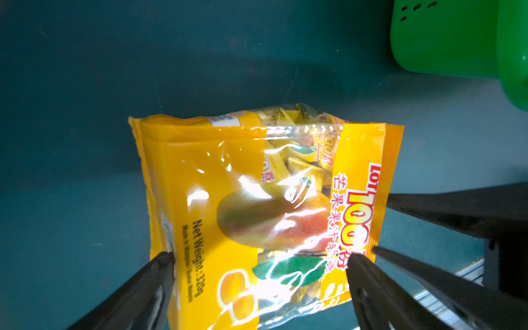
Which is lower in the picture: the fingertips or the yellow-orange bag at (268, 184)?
the fingertips
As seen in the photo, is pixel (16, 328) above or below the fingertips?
below
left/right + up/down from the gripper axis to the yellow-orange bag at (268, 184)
right: 0.4 centimetres, up: 3.4 centimetres
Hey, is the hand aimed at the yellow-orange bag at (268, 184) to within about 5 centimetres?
yes
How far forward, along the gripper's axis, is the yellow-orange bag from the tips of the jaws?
1.8 centimetres
